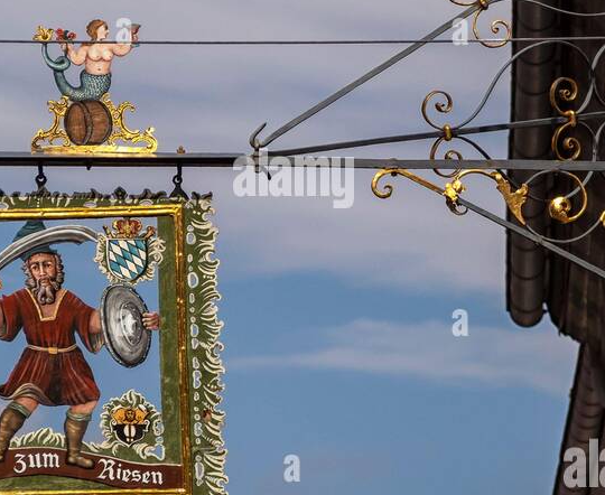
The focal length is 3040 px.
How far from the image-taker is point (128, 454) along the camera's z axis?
58.8 feet

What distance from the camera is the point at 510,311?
28228mm

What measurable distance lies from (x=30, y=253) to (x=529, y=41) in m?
4.94

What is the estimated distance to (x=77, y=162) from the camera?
16978mm

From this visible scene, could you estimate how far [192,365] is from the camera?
18.0 m

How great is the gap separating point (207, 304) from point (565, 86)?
5.27 metres

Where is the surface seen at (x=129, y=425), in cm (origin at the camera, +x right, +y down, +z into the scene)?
(-103, 105, 1803)

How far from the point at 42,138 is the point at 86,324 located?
150 centimetres

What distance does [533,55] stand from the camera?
22.5m

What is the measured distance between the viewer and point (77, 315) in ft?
60.3

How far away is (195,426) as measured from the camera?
17.9m

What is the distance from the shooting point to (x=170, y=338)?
18.0 meters

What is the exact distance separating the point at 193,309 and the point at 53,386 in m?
1.09

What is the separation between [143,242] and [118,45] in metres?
1.21

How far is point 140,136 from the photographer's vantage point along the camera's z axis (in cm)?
1731

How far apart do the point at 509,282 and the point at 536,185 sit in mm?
2582

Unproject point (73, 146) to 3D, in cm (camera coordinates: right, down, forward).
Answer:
(-130, -58, 1724)

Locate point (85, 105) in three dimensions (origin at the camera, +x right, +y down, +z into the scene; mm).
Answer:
(-1236, -808, 17320)
